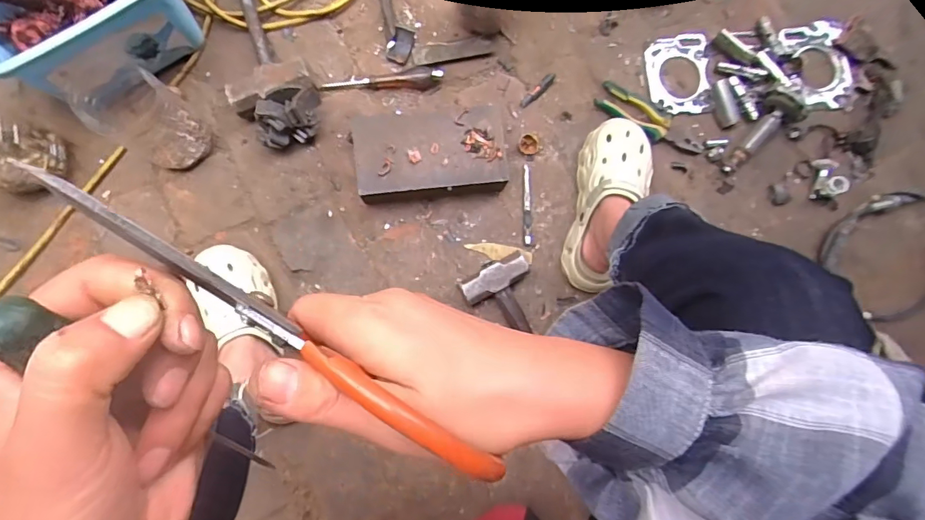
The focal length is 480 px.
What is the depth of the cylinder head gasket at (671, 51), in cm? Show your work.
Edge pixels: (678, 34), (677, 115)
Physical span across the line of sight: about 12.3 cm
Span in the image = sqrt((678 - 677)^2 + (115 - 34)^2) = 81 px
Depth = focal length * physical span / span in the image = 480 * 12.3 / 81 = 72.9 cm
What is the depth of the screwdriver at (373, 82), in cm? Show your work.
Edge pixels: (318, 86), (439, 83)
Physical span across the line of sight: about 18.5 cm
Span in the image = sqrt((439 - 318)^2 + (86 - 83)^2) = 121 px
Depth = focal length * physical span / span in the image = 480 * 18.5 / 121 = 73.4 cm
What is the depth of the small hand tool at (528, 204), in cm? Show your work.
Edge pixels: (525, 163), (528, 247)
Physical span across the line of sight: about 12.8 cm
Span in the image = sqrt((528 - 525)^2 + (247 - 163)^2) = 84 px
Depth = focal length * physical span / span in the image = 480 * 12.8 / 84 = 73.1 cm
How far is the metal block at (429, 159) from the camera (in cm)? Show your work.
Edge pixels: (354, 161), (506, 146)
Physical span across the line of sight: about 22.5 cm
Span in the image = sqrt((506 - 354)^2 + (161 - 146)^2) = 153 px
Depth = focal length * physical span / span in the image = 480 * 22.5 / 153 = 70.6 cm
